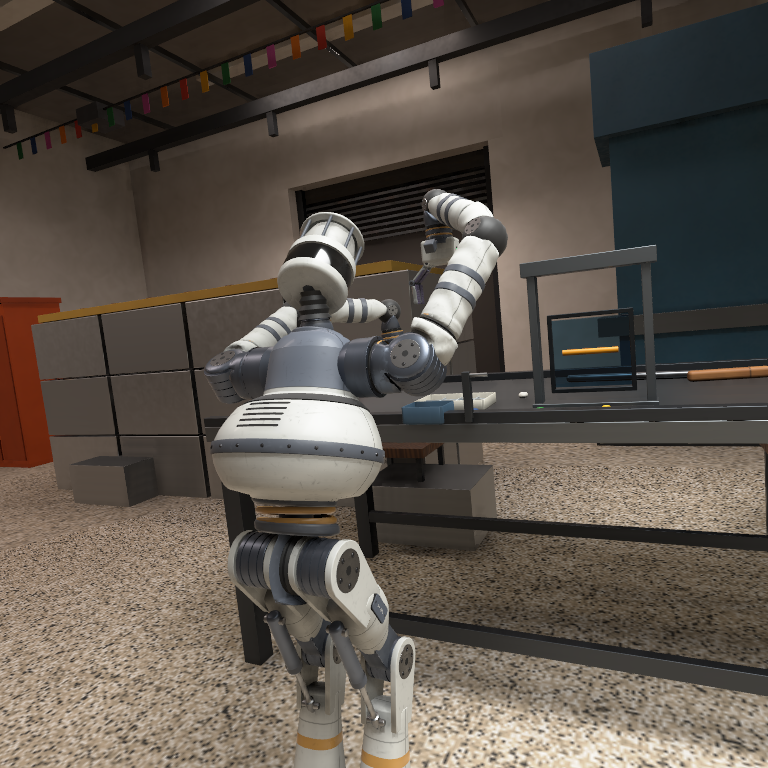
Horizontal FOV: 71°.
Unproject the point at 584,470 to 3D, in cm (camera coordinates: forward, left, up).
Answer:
(368.6, -136.4, -58.8)

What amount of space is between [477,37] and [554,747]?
6.877 meters

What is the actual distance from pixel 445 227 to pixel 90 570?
2.626m

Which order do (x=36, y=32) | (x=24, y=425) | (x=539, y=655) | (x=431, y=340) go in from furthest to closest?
1. (x=36, y=32)
2. (x=24, y=425)
3. (x=539, y=655)
4. (x=431, y=340)

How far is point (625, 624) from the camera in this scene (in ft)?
6.138

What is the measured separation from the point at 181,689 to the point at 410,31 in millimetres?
7702

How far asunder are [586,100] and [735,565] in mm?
6146

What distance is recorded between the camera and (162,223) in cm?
970.2

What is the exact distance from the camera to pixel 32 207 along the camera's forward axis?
824.1 cm

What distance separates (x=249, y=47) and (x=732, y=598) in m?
7.794

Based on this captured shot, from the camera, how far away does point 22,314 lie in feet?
18.641

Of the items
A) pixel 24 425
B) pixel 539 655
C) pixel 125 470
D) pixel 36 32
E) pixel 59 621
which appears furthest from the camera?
pixel 36 32

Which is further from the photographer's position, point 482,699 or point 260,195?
point 260,195

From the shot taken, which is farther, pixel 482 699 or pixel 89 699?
pixel 89 699

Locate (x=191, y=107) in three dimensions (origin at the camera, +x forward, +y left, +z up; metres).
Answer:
(8.598, 3.054, 4.387)

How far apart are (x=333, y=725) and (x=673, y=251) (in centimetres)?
402.9

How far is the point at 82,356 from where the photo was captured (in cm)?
427.0

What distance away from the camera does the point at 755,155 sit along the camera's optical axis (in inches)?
147.48

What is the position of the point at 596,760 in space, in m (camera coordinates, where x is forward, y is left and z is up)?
(1.322, -0.519, -0.919)

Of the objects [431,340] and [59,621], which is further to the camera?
[59,621]

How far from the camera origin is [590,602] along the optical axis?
2.032 meters

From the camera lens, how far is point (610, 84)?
3.970 m

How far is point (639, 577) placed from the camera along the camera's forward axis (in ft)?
7.154
